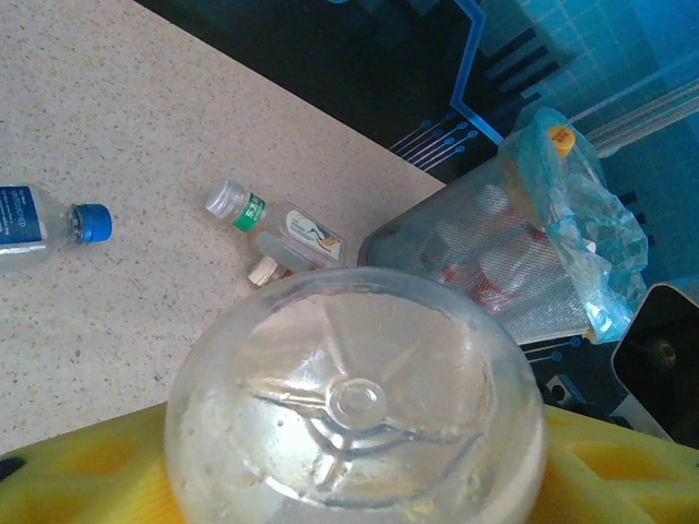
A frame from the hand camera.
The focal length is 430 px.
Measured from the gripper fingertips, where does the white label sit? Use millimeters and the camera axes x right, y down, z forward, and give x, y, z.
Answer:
(-51, -69, 371)
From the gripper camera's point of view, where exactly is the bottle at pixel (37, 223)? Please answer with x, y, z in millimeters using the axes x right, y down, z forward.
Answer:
(-211, -26, 285)
